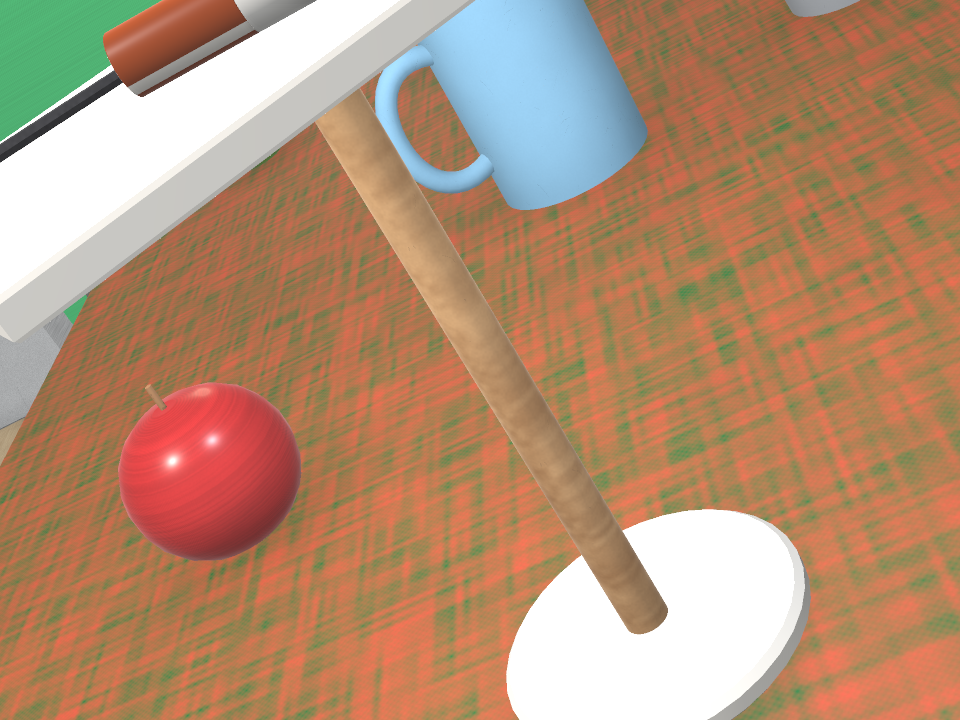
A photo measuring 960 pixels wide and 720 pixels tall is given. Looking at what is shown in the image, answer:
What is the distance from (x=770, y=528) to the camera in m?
0.383

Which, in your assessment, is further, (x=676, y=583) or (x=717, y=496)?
(x=717, y=496)

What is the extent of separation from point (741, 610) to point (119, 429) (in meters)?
0.410

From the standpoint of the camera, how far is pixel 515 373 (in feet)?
1.107

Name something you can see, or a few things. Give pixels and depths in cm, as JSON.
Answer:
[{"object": "mug", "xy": [522, 101], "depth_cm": 62.8}]

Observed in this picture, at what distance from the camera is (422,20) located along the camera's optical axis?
24.9cm

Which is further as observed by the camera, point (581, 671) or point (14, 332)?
point (581, 671)

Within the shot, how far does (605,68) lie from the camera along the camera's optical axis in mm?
643

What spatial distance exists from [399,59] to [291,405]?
15.9 centimetres

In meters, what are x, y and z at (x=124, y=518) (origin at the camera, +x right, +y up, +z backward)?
(-0.150, -0.067, -0.609)

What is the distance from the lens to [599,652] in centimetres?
37.6

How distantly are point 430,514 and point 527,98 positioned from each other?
21.9 centimetres

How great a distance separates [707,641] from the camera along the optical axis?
35.9cm

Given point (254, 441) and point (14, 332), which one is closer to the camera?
point (14, 332)

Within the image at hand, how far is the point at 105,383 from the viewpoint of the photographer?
757 mm

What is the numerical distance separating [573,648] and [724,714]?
53mm

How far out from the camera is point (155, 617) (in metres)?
0.526

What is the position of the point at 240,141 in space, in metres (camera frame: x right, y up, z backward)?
(-0.039, 0.036, -0.235)
